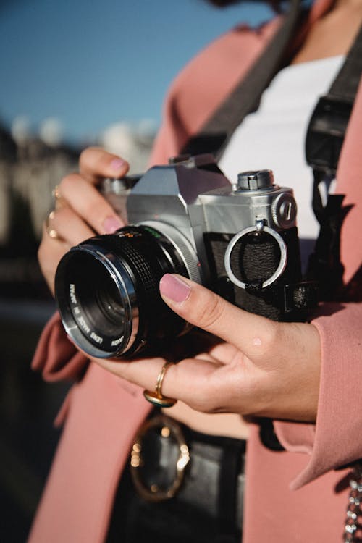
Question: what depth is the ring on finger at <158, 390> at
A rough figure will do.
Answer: 40 centimeters.

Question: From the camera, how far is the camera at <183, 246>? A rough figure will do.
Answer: 41 centimeters.

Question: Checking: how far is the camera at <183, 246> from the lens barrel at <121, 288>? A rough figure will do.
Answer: 4 centimeters.

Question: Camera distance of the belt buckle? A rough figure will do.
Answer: 45 centimeters.

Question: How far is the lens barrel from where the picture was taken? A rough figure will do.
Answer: 39 centimeters.

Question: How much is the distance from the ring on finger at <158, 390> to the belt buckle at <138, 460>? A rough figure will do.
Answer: 7 centimeters.

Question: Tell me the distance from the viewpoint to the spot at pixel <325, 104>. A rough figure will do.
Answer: 43 centimeters.

